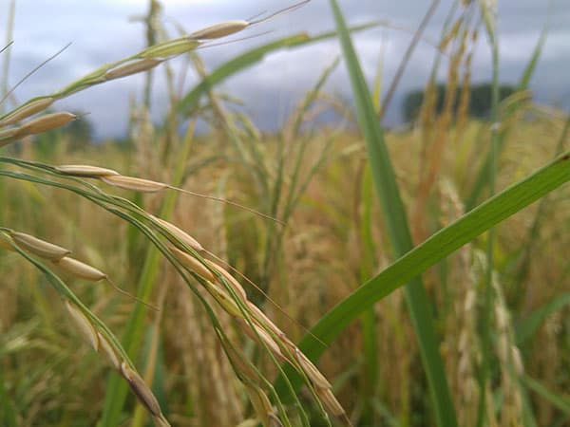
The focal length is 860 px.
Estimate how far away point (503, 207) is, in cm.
14.7
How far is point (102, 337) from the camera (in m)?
0.12
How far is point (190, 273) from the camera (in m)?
0.12
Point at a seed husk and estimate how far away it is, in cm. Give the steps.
Position in the image: (133, 183)
Edge pixels: (98, 176), (167, 187)
Size in the image = sqrt((167 - 98)**2 + (187 - 176)**2) = 70 px
Physical size ~ 1.0 cm
Distance from the camera = focal length * physical size / size in the image = 860 * 1.0 / 70 = 12.3 cm
